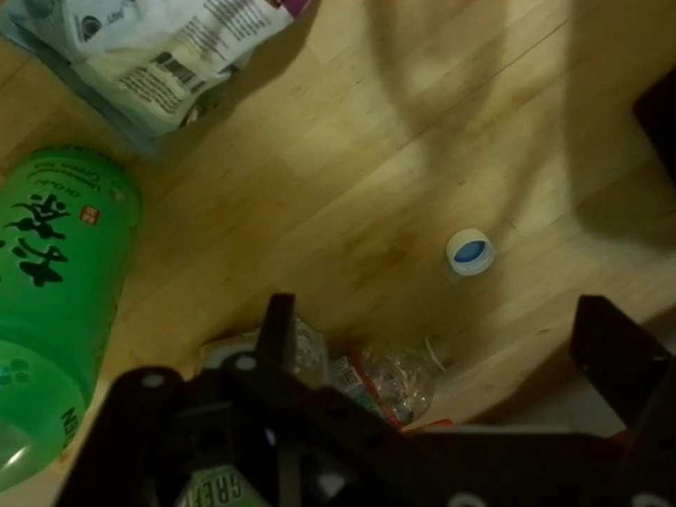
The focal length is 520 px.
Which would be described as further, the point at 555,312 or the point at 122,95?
the point at 555,312

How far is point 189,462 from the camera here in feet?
0.37

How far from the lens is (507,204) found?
0.35m

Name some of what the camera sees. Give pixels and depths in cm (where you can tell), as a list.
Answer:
- crumpled clear bottle (402,381)
- green tea bottle (15,281): 18.1 cm

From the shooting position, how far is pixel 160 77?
21.3 centimetres

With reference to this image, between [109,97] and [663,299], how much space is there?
0.43 meters

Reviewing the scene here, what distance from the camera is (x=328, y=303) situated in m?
0.37

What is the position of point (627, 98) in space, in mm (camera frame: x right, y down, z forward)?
(176, -95, 316)

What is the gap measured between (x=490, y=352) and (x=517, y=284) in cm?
7.3

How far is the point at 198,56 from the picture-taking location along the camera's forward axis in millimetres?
205

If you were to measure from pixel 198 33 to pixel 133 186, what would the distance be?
11.1 centimetres

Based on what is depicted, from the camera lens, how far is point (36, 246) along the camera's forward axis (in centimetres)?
20.0

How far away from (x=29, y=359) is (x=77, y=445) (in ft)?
0.97

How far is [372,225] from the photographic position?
1.116 feet

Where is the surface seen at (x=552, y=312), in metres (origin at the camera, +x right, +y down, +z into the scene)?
(0.173, 0.047, 0.418)

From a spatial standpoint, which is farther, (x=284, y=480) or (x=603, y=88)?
(x=603, y=88)

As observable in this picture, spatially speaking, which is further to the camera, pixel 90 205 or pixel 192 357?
pixel 192 357

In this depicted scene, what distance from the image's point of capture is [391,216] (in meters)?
0.34
